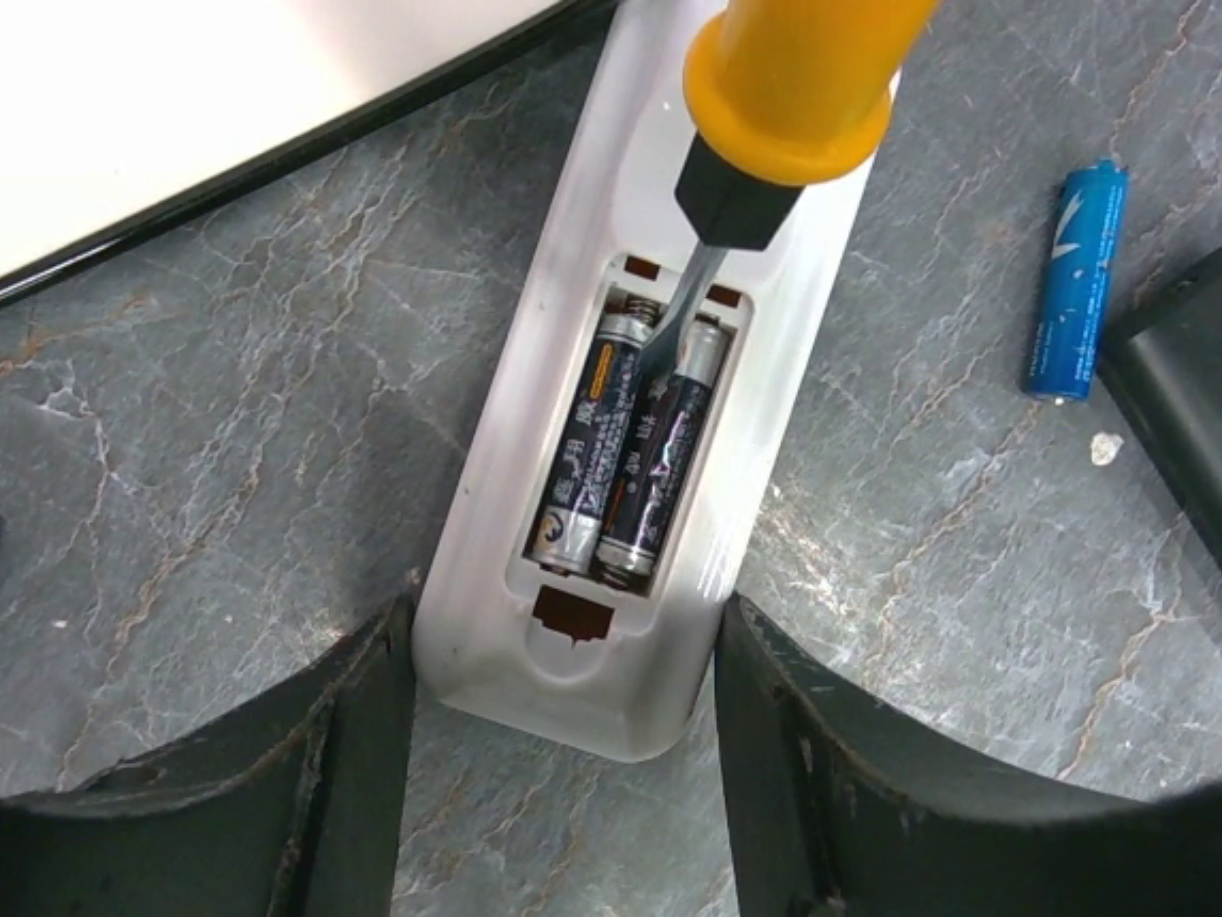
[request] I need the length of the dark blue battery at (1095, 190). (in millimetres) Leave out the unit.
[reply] 44
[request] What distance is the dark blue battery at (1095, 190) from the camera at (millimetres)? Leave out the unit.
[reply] 150
